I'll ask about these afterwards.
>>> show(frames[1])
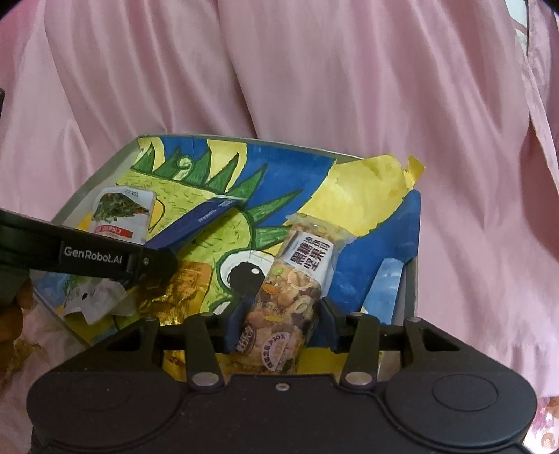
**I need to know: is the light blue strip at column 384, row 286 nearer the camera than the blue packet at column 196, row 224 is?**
yes

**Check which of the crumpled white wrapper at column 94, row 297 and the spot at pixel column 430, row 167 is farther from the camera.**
The spot at pixel column 430, row 167 sits farther back.

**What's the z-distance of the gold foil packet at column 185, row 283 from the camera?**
Maybe 19.0 cm.

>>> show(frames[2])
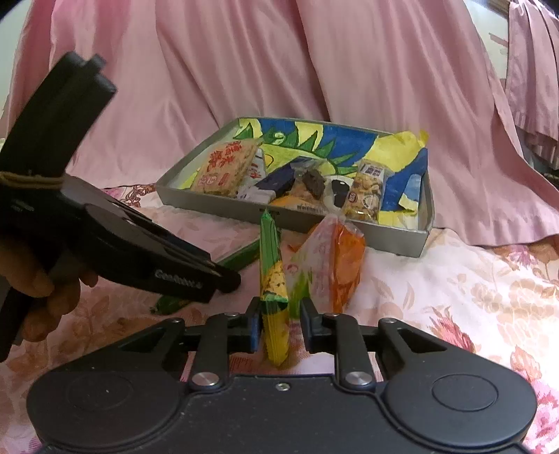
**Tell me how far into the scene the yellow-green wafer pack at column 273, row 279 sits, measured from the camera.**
Looks like 12.7 cm.

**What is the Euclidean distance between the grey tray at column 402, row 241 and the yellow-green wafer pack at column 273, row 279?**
I'd say 16.1 cm.

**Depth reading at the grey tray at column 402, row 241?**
It's about 23.3 cm away.

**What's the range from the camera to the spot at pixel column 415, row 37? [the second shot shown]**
Looks like 30.1 cm.

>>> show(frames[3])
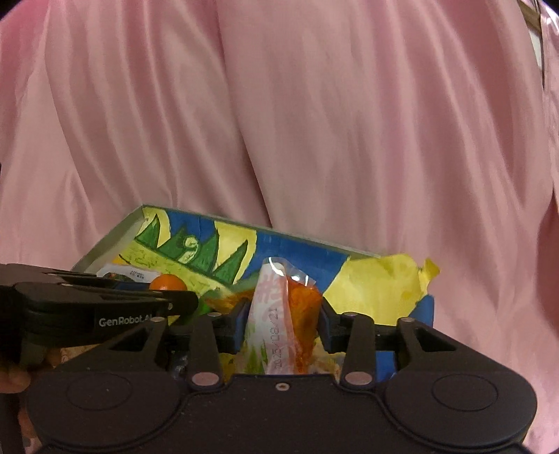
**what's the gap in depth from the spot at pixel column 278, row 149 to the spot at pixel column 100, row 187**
Roughly 8.3 cm.

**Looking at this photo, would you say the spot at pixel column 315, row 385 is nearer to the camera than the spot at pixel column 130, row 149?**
yes

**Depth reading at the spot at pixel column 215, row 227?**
Its depth is about 29.0 cm.

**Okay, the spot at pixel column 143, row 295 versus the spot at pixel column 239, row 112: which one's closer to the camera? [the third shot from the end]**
It looks like the spot at pixel column 143, row 295 is nearer.

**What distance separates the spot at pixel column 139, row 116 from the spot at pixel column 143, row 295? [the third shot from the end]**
Just about 25.8 cm.

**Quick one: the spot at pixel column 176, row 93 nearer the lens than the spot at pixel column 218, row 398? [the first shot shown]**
no

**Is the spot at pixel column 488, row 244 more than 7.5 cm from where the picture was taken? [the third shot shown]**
yes

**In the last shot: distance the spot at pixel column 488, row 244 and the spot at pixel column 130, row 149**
Just about 41.2 cm.

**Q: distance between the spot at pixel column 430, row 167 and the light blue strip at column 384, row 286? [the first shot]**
Looks like 14.0 cm.

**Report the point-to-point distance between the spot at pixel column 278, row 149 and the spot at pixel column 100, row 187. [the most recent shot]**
27.5 cm or so.

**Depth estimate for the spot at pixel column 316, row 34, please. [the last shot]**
It's 17.2 cm away.

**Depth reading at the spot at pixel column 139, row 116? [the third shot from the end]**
Depth: 29.3 cm.

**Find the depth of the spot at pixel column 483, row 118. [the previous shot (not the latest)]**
Estimated at 31.1 cm.

